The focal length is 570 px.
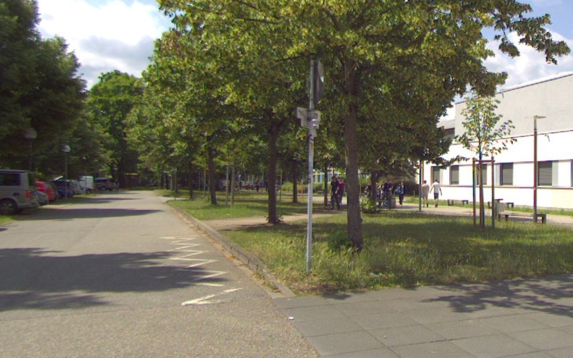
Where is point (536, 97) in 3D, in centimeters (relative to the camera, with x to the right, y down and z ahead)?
(1687, -536, 3623)

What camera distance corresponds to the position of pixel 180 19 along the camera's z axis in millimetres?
9288

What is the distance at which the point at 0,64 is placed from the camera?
29.7 m

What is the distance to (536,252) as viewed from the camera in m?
9.36

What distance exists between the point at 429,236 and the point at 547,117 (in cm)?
2706

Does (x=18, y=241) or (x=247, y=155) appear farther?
(x=247, y=155)

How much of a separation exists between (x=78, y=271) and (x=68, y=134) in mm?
41915

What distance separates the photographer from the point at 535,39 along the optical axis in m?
9.13

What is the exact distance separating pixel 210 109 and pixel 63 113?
58.3 ft

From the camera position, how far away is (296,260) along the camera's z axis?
26.2 ft

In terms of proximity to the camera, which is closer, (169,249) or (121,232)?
(169,249)

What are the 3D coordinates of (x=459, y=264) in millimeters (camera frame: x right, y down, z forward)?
(2571, 1234, 8182)

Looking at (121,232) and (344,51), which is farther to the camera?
(121,232)

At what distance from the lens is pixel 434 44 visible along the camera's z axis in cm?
808

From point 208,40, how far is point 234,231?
14.4 feet

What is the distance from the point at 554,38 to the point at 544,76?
1162 inches

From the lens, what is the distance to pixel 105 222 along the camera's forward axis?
1922 centimetres

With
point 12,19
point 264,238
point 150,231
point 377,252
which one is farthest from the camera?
point 12,19

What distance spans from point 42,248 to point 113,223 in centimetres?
593

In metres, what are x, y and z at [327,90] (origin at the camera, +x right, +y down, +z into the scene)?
(0.79, -1.59, 10.58)

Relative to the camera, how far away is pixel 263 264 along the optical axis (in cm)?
849

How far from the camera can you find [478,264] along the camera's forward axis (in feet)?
27.0

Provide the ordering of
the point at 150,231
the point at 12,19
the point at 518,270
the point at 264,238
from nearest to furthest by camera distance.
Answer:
the point at 518,270 → the point at 264,238 → the point at 150,231 → the point at 12,19
